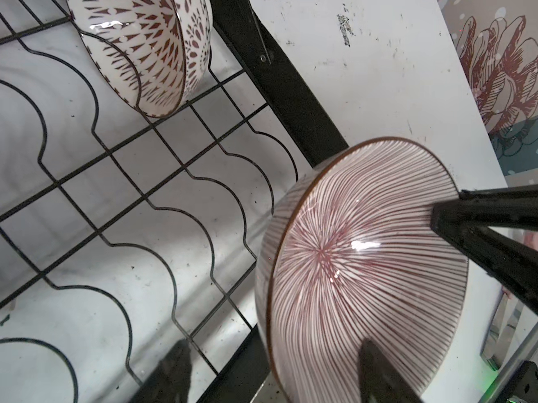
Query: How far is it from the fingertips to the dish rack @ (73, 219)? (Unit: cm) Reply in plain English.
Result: The Euclidean distance from the gripper fingertips to the dish rack is 15.9 cm.
